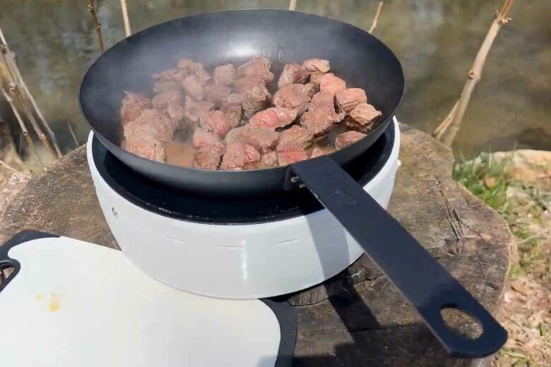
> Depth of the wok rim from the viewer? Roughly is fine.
Approximately 539 millimeters
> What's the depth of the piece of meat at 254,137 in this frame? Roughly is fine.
Approximately 635 millimeters
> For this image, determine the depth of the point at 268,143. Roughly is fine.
Approximately 632 millimeters
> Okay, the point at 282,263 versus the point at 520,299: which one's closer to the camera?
The point at 282,263
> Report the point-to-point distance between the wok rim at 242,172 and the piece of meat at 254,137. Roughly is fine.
Approximately 101 millimeters
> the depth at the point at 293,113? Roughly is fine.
Approximately 667 millimeters
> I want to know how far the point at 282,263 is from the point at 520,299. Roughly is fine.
Approximately 455 millimeters
